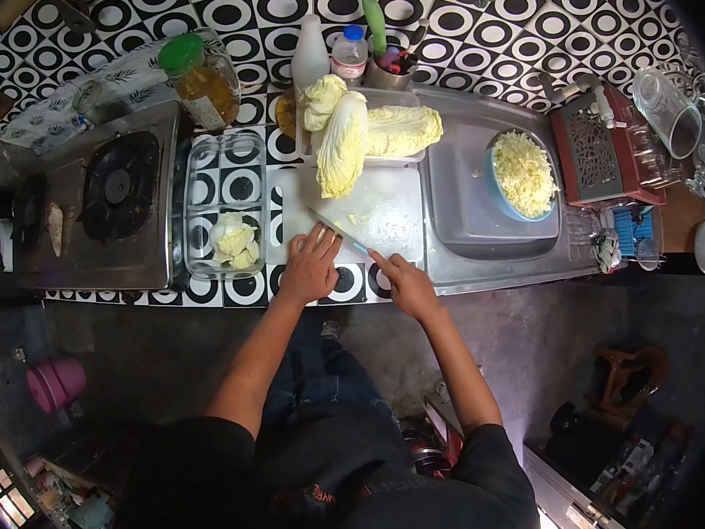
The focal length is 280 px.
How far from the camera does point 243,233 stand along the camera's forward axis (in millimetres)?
511

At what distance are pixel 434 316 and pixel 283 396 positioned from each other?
37.6 cm

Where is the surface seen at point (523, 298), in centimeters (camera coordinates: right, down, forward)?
(110.9, 22.9, 152.2)

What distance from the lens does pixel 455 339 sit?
437 mm

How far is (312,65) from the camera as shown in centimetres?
37.8

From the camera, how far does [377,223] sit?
55.2cm

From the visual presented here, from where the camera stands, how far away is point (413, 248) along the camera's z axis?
55.9 centimetres

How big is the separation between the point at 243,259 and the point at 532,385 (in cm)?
214.4

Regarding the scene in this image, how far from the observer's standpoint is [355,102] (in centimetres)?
40.7

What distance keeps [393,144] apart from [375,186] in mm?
126

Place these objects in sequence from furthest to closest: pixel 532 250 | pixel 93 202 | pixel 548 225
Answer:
1. pixel 532 250
2. pixel 548 225
3. pixel 93 202

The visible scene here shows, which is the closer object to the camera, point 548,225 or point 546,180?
point 546,180

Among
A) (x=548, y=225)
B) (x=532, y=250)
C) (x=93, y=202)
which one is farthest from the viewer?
(x=532, y=250)

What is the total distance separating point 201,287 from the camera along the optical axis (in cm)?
52.0

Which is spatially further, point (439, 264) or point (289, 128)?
point (439, 264)

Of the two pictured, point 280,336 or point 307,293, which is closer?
point 280,336

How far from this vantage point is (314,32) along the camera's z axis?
307 mm

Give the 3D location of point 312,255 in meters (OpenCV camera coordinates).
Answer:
(-0.075, -0.017, 0.504)

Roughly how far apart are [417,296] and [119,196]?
617 millimetres

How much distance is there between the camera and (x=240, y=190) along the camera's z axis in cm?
51.7

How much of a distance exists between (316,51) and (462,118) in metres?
0.413

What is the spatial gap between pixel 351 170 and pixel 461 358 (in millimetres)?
360

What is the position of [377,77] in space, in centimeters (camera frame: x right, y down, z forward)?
(5.5, -35.9, 44.0)
